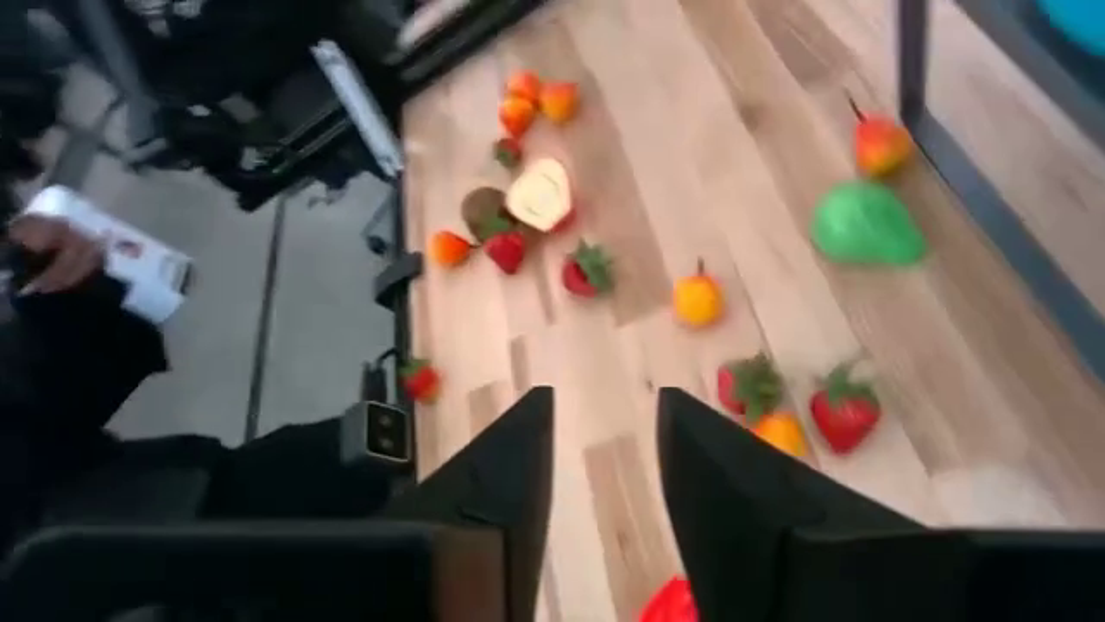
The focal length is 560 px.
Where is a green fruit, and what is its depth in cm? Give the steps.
Position in the image: (865, 230)
Endpoints: (867, 263), (872, 182)
Size in pixels = √((872 - 867)² + (263 - 182)²) = 81 px
Physical size ≈ 4.7 cm
Distance from the camera = focal length · physical size / size in pixels = 560 · 4.7 / 81 = 32.5 cm
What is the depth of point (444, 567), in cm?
3.8
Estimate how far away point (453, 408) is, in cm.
44.2
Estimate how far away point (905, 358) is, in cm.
29.5
